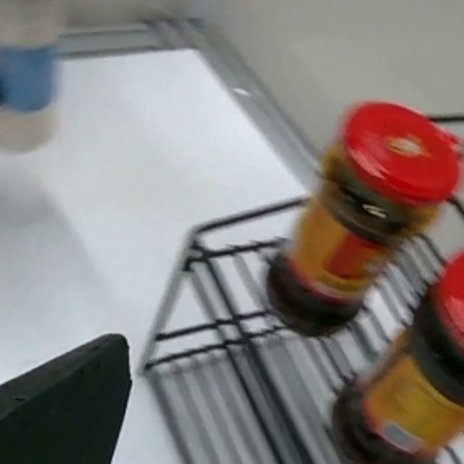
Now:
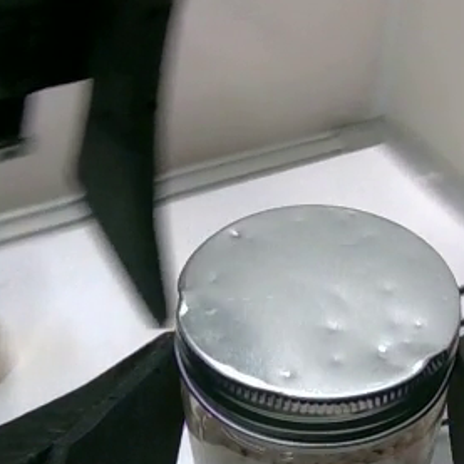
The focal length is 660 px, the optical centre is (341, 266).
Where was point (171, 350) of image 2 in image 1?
moved
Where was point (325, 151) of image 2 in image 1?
[133, 46]
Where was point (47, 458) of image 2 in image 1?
on the gripper
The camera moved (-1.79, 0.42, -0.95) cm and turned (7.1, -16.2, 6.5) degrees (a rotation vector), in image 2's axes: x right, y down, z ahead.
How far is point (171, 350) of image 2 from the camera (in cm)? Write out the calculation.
In image 1: it moved, so can't triangulate
Depth by eye ≈ 13.4 cm
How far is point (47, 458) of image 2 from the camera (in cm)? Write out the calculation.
In image 1: it moves with the camera, so can't triangulate
Depth by eye ≈ 8.1 cm
